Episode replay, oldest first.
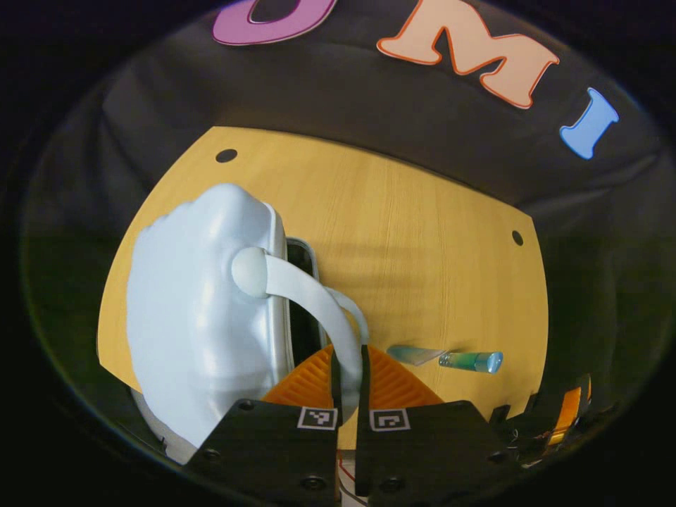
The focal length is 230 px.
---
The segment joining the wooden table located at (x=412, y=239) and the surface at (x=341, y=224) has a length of 14.8 cm.
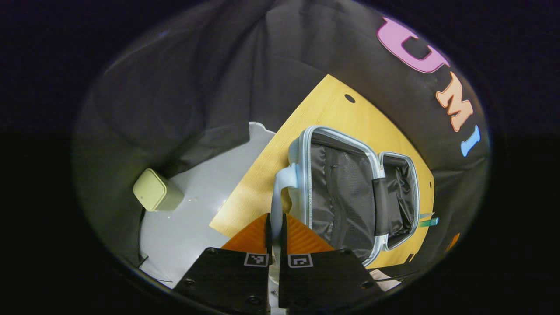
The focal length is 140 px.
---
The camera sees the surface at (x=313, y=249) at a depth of 7.6 cm.
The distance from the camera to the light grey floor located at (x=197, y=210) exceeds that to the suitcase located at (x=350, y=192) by 44.9 cm.
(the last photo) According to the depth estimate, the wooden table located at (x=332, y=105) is 39.7 cm from the camera.
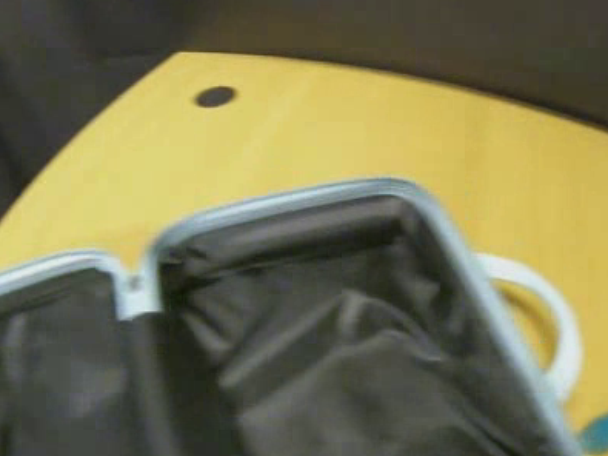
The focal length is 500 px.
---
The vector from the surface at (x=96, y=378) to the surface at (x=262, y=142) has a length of 32.7 cm.
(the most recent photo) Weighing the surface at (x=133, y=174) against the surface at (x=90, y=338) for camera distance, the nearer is the surface at (x=90, y=338).
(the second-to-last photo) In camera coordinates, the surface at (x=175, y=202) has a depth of 57.8 cm.
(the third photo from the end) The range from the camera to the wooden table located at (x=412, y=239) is 43.4 cm.
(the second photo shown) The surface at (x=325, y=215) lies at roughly 19.3 cm from the camera.
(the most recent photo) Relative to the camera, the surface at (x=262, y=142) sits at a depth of 52.9 cm.
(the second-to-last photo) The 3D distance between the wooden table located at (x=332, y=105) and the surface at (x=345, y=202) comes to 34.1 cm.
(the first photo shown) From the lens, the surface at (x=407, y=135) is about 42.7 cm away.
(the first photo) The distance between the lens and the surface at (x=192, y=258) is 10.9 cm.
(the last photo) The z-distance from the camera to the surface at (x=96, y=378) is 28.5 cm.
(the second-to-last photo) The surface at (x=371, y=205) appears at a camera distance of 22.4 cm.
